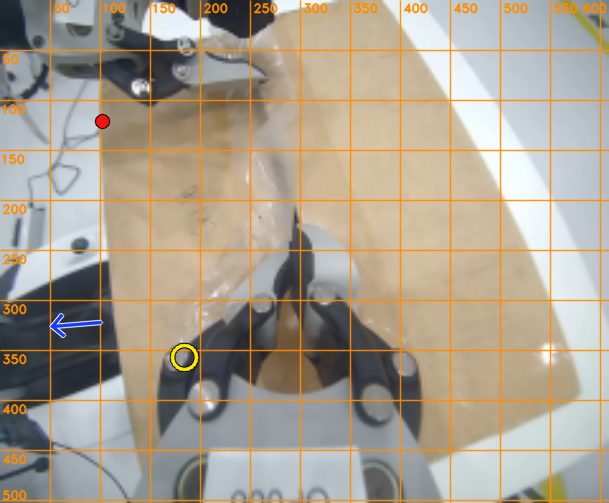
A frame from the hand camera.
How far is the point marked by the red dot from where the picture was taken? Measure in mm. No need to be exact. 161
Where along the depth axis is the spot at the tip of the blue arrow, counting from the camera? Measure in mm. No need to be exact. 619
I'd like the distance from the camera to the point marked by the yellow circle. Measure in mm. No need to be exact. 69
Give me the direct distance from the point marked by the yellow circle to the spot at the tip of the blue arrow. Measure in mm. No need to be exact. 875
